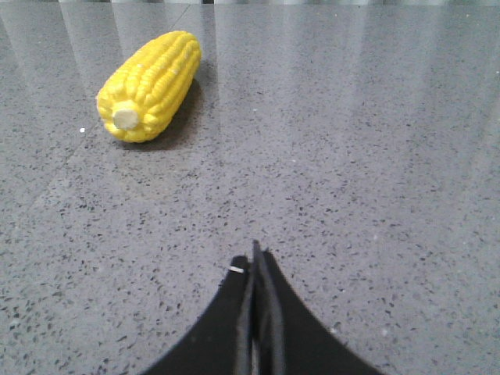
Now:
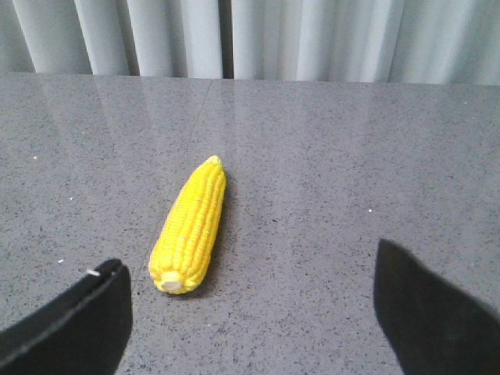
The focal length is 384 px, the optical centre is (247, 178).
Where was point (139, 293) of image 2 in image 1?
[87, 147]
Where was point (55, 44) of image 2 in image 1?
out of view
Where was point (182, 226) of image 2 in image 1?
[141, 60]
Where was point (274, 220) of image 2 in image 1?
[259, 93]
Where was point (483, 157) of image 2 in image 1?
[494, 48]
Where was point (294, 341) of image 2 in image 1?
[285, 181]
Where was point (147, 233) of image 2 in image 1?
hidden
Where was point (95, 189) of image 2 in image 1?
[46, 72]
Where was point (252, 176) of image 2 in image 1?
[234, 63]
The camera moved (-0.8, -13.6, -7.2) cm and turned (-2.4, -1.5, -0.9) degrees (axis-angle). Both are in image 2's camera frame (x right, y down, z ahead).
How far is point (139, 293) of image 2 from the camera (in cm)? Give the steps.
In image 1: (87, 147)
Lens distortion: small
With the camera's turn undone = (87, 147) rotated by (2.4, 1.5, 0.9) degrees = (99, 129)
Disparity in y = 129 − 293 = -164 px
Pixels from centre = 129 − 178 = -49 px
Depth = (focal length × move down − pixels from centre × move ahead) / disparity = (384 × (-13.6) − (-49) × (-7.2)) / (-164) = (-5222.4 − 352.8) / (-164) = -5575.2 / (-164) = 34.0 cm
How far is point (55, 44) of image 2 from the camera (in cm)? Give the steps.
In image 1: out of view, so can't triangulate
Estimated depth ≈ 70.6 cm
